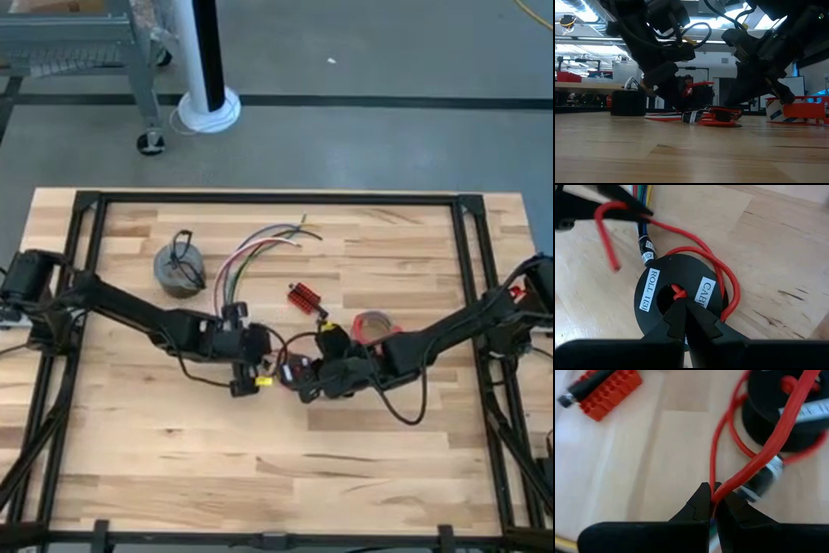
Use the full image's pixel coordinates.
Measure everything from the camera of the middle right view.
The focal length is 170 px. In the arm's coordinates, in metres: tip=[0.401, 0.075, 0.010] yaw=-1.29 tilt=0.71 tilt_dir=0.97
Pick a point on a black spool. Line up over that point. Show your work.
Black spool: pixel (679, 294)
Going straight down, the gripper lands at: (696, 303)
Gap right in the image ≈ -0.004 m
Gap up in the image ≈ 0.005 m
Image right, in the arm's axes = (cos(yaw), sin(yaw)) = (cos(-1.29), sin(-1.29)) = (0.277, -0.961)
Image up, in the arm's axes = (-sin(yaw), cos(yaw)) = (0.961, 0.277)
Move = gap right · image right + gap up · image up = -0.004 · (0.277, -0.961) + 0.005 · (0.961, 0.277) = (0.004, 0.005) m
Goal = tip + move = (0.401, 0.075) + (0.004, 0.005) = (0.405, 0.080) m
Distance to move = √(0.004² + 0.005²) = 0.006 m
Lined up already (within 0.02 m)? 0.006 < 0.02, so yes
